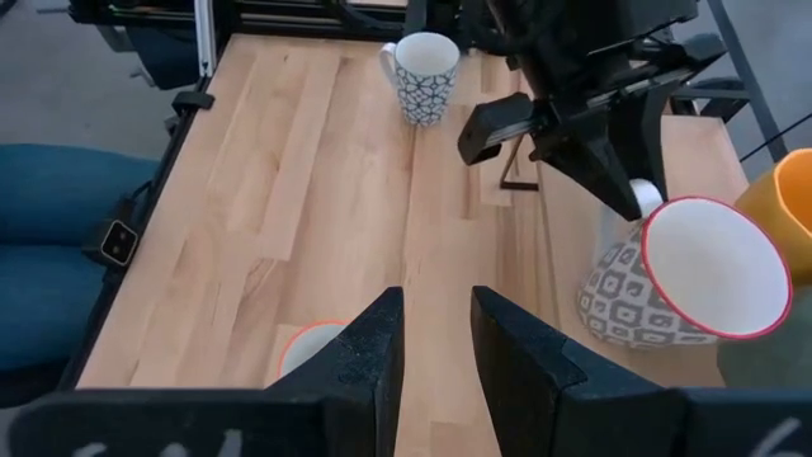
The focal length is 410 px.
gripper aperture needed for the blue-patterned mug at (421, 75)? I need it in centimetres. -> 9.2
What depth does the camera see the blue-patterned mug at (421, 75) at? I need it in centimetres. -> 51.0
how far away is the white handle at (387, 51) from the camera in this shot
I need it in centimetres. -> 54.9
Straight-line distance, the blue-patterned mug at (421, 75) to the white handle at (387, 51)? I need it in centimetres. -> 7.5
